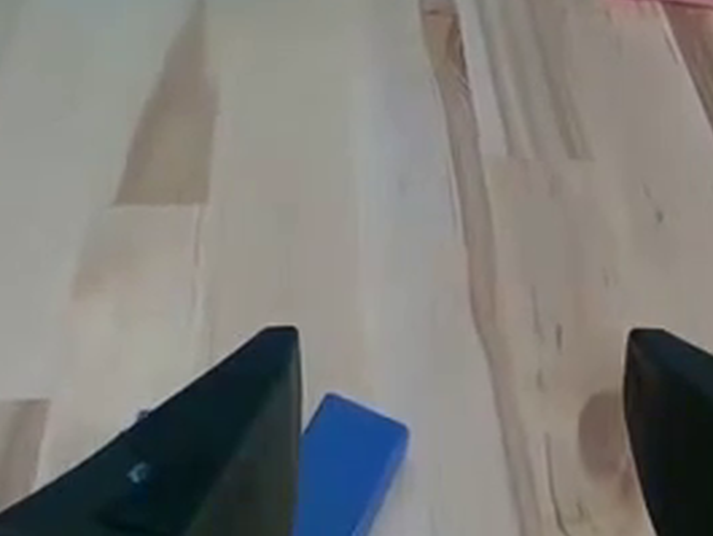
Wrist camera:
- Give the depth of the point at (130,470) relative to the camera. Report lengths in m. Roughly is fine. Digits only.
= 0.07
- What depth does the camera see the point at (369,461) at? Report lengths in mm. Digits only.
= 223
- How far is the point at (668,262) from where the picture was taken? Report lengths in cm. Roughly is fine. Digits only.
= 28
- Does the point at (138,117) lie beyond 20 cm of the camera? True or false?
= true
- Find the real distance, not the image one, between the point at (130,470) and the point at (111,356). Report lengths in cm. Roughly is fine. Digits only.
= 19
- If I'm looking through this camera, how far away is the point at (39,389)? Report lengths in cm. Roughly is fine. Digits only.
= 25
